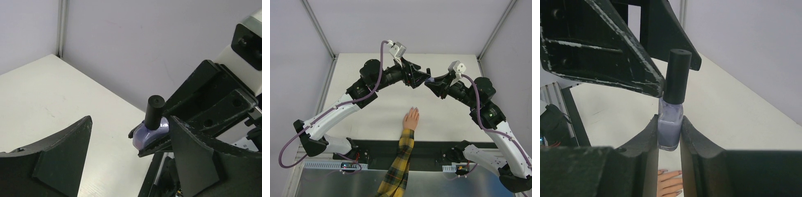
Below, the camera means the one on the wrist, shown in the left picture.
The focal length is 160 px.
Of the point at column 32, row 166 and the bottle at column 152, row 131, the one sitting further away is the bottle at column 152, row 131.
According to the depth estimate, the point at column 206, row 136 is 3.8 inches from the camera.
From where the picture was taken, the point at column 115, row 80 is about 32.7 inches away.
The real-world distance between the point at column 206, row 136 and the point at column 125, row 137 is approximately 23.2 inches.
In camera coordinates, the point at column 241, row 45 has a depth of 6.4 inches.
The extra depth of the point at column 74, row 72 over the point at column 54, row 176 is 28.9 inches.
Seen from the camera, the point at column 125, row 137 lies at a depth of 26.4 inches.
